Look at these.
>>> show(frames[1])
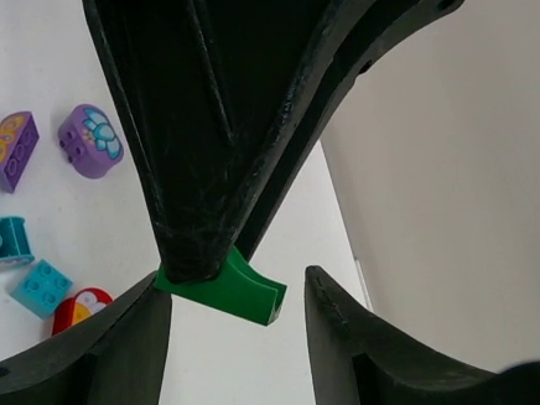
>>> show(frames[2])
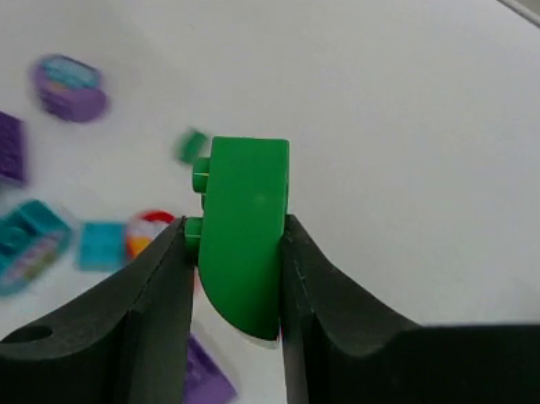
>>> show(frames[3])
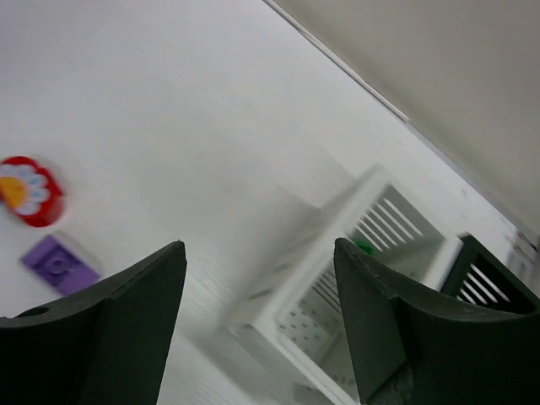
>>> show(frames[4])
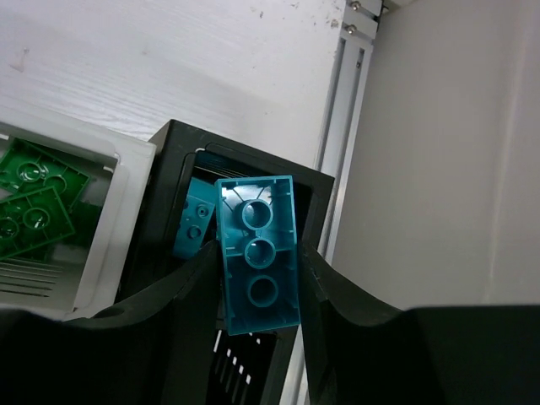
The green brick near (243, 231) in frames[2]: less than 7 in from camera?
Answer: yes
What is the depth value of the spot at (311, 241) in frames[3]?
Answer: about 11.2 in
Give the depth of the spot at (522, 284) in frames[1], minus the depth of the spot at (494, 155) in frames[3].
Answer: 3.0 in
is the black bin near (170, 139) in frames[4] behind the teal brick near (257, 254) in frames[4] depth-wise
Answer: yes
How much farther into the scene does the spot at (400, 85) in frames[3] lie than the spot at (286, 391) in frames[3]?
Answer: about 7.4 in
